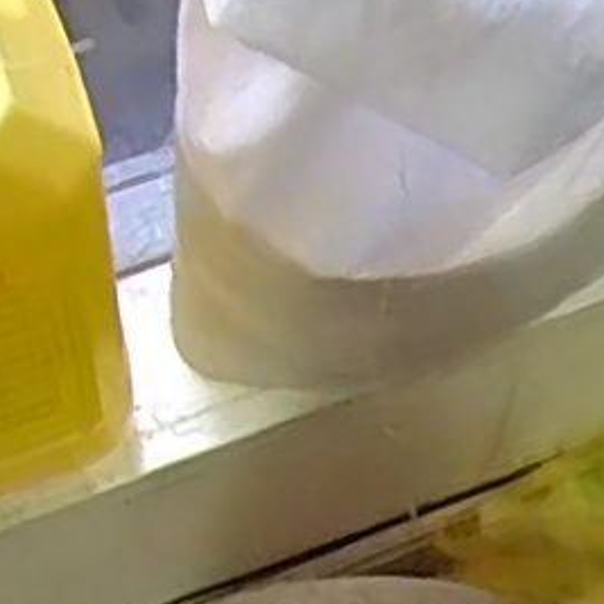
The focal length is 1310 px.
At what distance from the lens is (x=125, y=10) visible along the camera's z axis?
167.5cm

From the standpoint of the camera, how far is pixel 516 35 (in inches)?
19.57

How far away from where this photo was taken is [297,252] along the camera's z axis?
0.69 meters

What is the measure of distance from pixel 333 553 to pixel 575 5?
0.65 meters

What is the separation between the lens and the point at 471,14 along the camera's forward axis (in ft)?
1.59

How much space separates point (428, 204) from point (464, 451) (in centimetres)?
43.8

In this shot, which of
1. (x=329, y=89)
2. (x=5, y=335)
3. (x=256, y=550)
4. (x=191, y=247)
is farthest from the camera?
(x=256, y=550)

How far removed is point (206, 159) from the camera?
680 millimetres

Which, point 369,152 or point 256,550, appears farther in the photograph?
point 256,550

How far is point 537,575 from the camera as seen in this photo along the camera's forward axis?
1.02 m

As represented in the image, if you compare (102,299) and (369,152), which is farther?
(102,299)

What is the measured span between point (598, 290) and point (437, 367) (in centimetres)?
13.5

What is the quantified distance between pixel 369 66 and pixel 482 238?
0.17 metres

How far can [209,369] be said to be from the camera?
2.896 feet

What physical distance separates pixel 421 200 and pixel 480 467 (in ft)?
1.61

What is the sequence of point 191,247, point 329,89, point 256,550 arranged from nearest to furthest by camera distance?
1. point 329,89
2. point 191,247
3. point 256,550

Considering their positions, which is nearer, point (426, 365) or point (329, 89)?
point (329, 89)

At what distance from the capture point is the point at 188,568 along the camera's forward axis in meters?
0.99

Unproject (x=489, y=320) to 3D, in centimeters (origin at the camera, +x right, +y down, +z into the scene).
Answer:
(11.9, 1.2, 84.5)

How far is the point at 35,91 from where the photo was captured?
604 mm

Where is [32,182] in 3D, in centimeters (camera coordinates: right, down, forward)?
(-11.6, -5.1, 56.9)

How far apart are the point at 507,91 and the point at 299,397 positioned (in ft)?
1.22

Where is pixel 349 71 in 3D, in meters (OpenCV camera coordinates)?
(0.019, -0.094, 0.552)
